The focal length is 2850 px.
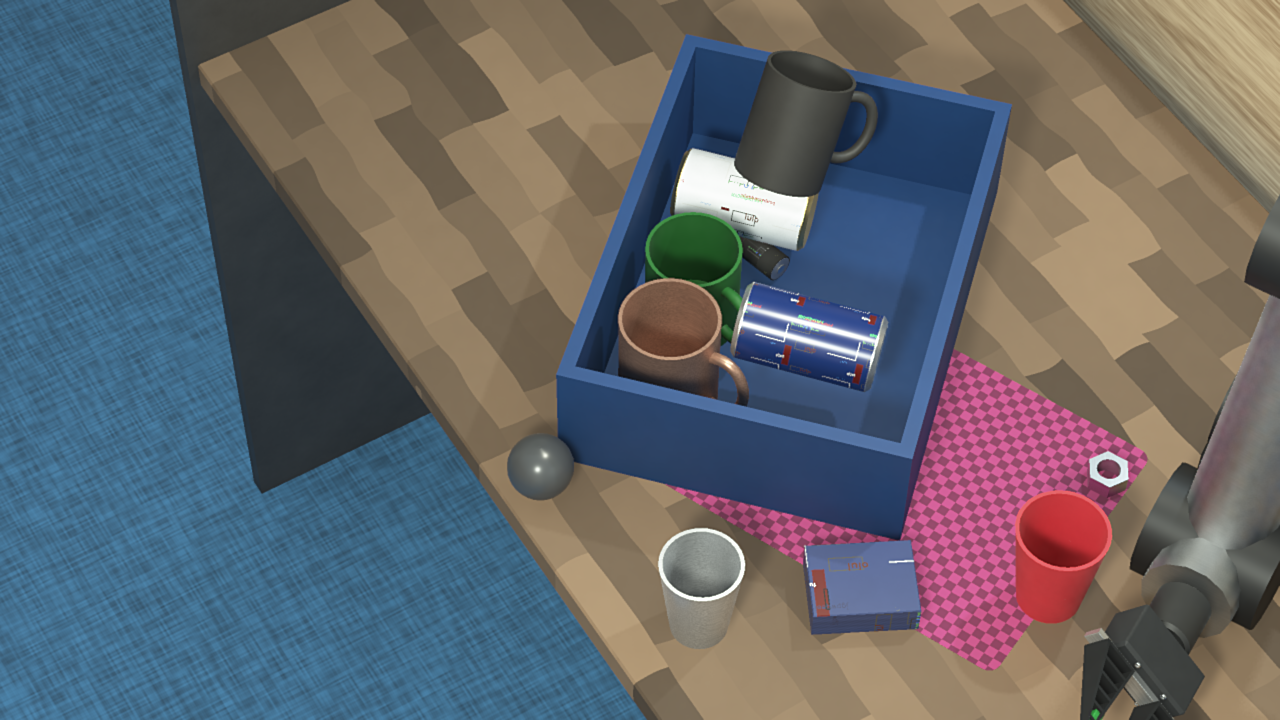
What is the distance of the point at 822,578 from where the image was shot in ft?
7.65

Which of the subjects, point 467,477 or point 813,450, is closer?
point 813,450

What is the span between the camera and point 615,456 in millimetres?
2410

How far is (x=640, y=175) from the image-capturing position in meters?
2.47

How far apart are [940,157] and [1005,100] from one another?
5.50 inches

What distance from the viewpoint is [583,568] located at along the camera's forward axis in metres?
2.37

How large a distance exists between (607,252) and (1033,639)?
48.2 centimetres

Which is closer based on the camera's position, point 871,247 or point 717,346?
point 717,346

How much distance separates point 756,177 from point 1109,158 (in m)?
0.38

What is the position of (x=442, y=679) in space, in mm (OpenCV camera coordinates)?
(-217, 351, 3131)

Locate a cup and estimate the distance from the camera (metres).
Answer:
(700,585), 2.335 metres

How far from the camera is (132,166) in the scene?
3574 mm

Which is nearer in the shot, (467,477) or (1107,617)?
(1107,617)

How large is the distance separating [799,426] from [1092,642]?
29.5 cm

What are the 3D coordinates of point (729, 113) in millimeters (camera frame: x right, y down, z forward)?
(82, -227, 2621)

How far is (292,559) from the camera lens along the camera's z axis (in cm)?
322.3

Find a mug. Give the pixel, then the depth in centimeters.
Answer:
[799, 124], 243.4 centimeters

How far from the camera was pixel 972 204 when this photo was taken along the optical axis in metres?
2.46

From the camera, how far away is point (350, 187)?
8.590ft
